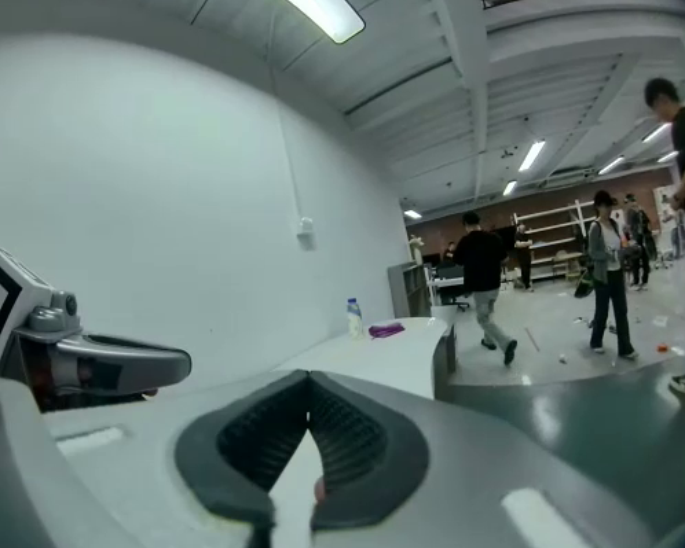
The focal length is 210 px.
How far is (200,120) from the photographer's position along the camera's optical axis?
0.598m

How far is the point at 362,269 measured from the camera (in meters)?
1.489

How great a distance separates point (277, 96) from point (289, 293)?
1.208 m

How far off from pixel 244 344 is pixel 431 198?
17.557 feet

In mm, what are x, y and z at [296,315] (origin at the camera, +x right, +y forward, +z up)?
(-205, 911, -188)

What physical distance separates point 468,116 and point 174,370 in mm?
3254

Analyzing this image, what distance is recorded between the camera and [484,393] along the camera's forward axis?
140.3 cm

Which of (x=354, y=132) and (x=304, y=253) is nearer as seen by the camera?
(x=304, y=253)

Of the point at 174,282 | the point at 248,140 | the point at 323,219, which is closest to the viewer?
the point at 174,282

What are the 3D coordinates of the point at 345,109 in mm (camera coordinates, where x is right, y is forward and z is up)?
(81, 1708, 1606)

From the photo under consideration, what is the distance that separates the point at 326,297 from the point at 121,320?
2.945 ft

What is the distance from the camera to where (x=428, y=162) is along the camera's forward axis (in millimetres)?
3208

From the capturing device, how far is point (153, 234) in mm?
462

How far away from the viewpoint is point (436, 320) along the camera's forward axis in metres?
1.046

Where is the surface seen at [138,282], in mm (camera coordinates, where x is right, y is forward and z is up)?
(-567, 416, -28)

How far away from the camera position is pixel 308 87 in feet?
4.387

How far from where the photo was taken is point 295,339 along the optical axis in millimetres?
881

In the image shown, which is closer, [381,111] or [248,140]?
[248,140]

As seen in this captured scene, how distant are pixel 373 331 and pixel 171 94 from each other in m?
1.377

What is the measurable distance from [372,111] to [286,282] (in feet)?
6.060

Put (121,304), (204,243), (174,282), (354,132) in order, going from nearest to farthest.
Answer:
(121,304), (174,282), (204,243), (354,132)

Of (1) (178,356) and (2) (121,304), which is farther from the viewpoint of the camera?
(2) (121,304)

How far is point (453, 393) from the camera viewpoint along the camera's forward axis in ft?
4.920
